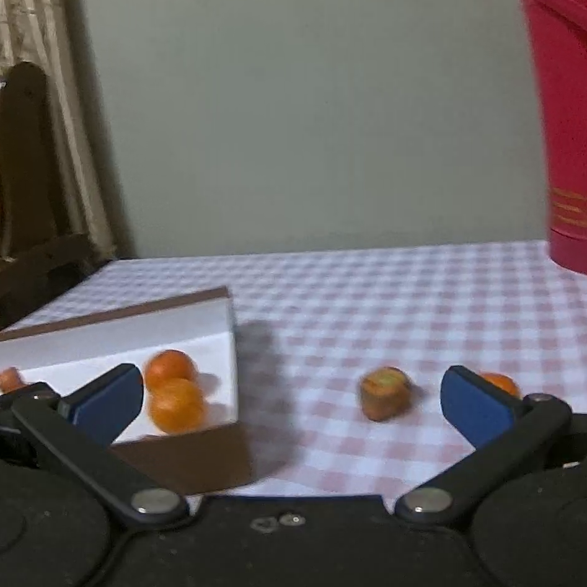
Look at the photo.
[request] Say someone nudges the tray at (119, 329) straight away from the middle of the picture. Would it slide left or right?
[reply] left
[request] For the part of the tray at (119, 329) to be deleted by the crop, which half of the frame should be trimmed off, left or right?
[reply] left
